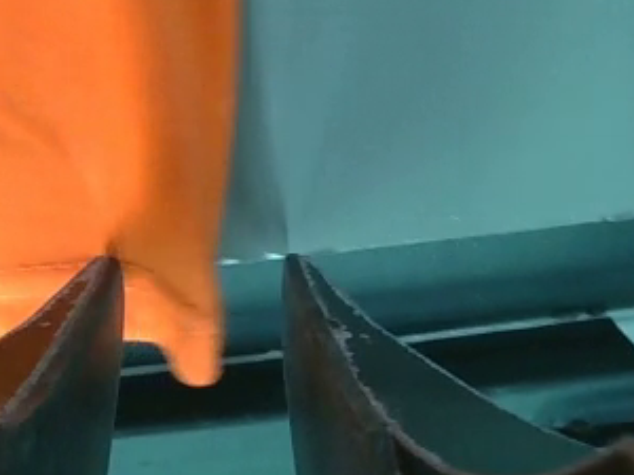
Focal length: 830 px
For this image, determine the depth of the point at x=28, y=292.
The camera is 0.146 metres from the point at x=28, y=292.
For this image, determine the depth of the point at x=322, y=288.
The camera is 0.125 metres from the point at x=322, y=288.
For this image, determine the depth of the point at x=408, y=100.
The camera is 0.142 metres from the point at x=408, y=100.
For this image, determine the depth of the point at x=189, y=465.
The camera is 0.187 metres from the point at x=189, y=465.
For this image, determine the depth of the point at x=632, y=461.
The camera is 0.037 metres from the point at x=632, y=461.
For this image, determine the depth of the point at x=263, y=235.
The camera is 0.155 metres from the point at x=263, y=235.
